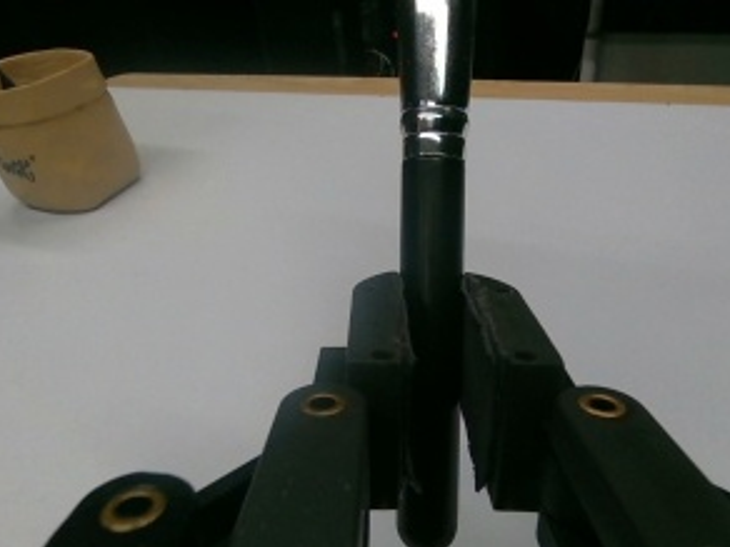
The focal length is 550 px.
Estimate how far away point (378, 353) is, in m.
0.07
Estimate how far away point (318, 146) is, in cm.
35.9
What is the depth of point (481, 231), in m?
0.26
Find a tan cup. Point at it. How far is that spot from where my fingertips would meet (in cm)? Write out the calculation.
Where the fingertips would meet: at (426, 331), depth ~ 11.2 cm
Tan cup: at (56, 138), depth ~ 29.9 cm
Forward = object depth - fingertip depth = 29.9 - 11.2 = 18.7 cm
Right of the fingertips ~ -19.1 cm
Down from the fingertips ~ -9.6 cm
Straight-line distance = sqrt(forward**2 + right**2 + down**2) = sqrt(18.7**2 + (-19.1)**2 + (-9.6)**2) = 28.4 cm
